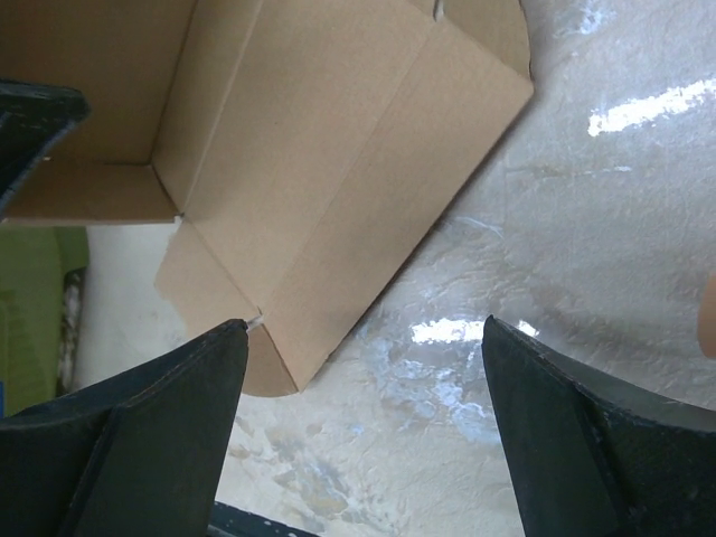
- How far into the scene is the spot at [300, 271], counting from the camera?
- 22.7 cm
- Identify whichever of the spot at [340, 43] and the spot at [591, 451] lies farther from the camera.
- the spot at [340, 43]
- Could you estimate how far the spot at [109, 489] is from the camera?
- 7.1 cm
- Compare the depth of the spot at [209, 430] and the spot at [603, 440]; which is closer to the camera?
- the spot at [603, 440]
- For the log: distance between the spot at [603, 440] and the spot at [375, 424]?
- 15.3 cm
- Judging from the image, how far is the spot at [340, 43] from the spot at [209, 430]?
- 16.2 cm
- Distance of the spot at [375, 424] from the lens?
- 21.5 cm
